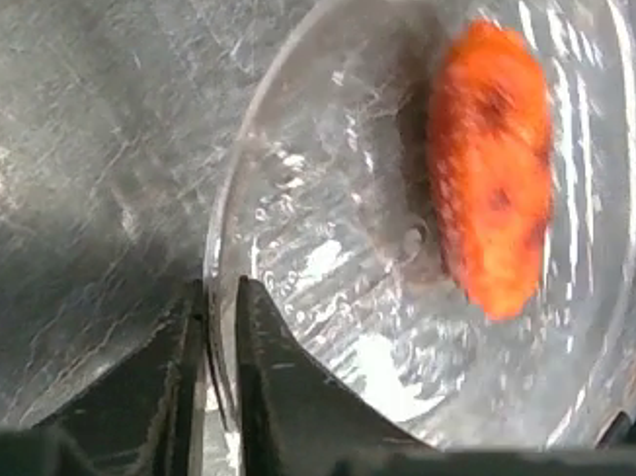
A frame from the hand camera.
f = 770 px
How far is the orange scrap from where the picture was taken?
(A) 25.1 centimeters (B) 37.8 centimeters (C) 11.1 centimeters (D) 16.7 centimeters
D
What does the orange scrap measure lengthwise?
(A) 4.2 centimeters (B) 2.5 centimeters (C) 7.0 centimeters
C
